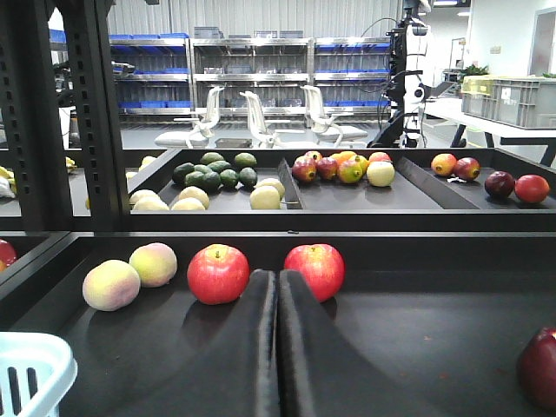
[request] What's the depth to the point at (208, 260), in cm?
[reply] 67.5
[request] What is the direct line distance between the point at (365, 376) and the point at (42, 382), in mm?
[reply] 366
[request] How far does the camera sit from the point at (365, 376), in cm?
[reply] 7.0
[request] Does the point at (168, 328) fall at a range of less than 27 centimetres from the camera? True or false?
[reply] false
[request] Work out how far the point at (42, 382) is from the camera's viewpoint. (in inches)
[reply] 13.8
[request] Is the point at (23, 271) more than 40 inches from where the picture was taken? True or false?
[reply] false
